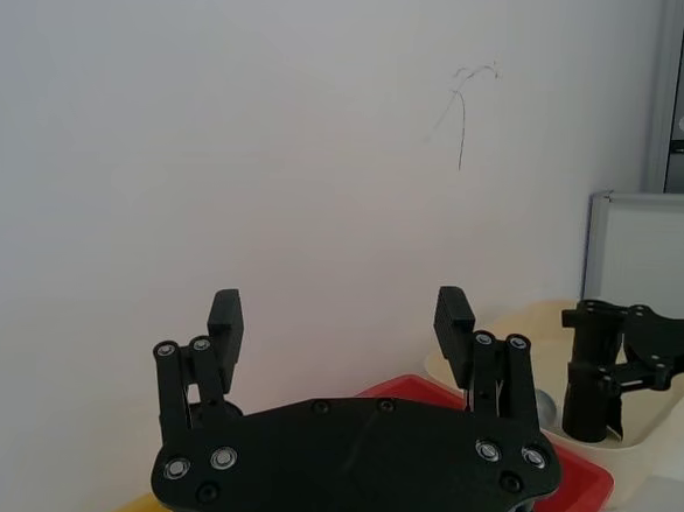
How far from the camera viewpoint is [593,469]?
0.389 metres

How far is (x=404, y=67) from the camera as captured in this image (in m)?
0.592

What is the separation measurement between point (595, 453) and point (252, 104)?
462 mm

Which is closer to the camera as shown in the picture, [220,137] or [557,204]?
[220,137]

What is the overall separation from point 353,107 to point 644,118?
2.809ft

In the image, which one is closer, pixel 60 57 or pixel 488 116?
pixel 60 57

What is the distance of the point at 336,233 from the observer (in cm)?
56.4

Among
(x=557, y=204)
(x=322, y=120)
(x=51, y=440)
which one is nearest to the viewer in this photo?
(x=51, y=440)

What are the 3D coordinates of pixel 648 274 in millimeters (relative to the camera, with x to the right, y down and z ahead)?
(602, 37, 905)

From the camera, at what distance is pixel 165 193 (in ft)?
1.412

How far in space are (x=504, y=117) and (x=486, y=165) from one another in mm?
85

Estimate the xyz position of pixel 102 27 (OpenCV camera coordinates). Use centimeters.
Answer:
(-19.9, -19.0, 37.8)

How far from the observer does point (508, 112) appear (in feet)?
2.424

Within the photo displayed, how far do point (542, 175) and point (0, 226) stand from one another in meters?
0.795

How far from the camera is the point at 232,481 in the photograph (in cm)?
9.6

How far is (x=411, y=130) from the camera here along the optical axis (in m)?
0.617

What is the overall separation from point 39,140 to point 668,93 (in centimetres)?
124.2

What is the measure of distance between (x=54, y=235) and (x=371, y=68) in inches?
15.38

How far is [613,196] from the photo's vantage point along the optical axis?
930mm

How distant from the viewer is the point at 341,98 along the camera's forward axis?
539 millimetres

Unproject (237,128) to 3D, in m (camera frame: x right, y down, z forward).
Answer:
(-0.106, -0.128, 0.465)

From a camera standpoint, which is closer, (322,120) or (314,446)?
(314,446)

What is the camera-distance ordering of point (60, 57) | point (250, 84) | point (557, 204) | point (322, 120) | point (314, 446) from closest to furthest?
1. point (314, 446)
2. point (60, 57)
3. point (250, 84)
4. point (322, 120)
5. point (557, 204)
